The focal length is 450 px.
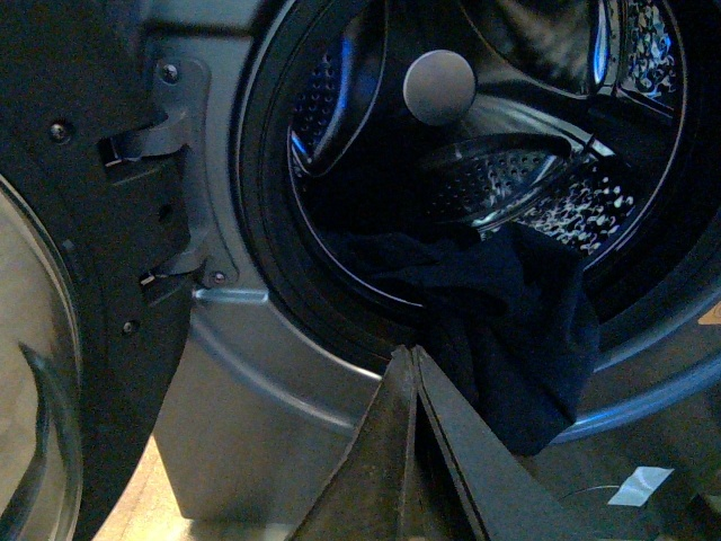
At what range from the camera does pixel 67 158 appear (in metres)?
0.210

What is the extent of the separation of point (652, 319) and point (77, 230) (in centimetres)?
42.3

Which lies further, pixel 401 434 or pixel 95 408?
pixel 95 408

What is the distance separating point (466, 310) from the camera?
16.38 inches

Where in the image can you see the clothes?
(508, 327)

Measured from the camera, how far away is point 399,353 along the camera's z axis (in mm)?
92

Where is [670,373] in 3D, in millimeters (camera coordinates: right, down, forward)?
(281, 87, 403)

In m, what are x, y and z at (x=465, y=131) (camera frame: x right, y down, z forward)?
(0.168, -0.232, 0.714)

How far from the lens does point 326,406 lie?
42.2cm

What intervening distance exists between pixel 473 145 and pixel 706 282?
17.44 inches

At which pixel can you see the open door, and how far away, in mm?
(80, 292), 234 mm

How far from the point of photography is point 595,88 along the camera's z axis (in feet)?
2.206

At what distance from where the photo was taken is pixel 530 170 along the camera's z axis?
75.4cm

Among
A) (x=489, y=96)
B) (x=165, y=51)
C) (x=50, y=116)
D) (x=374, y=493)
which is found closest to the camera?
(x=374, y=493)

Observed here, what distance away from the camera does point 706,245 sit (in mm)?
343

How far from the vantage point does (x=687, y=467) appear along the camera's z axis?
1.543ft

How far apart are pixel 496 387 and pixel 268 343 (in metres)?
0.195

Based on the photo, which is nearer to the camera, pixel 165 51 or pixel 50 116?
pixel 50 116

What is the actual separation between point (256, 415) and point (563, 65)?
0.639 m
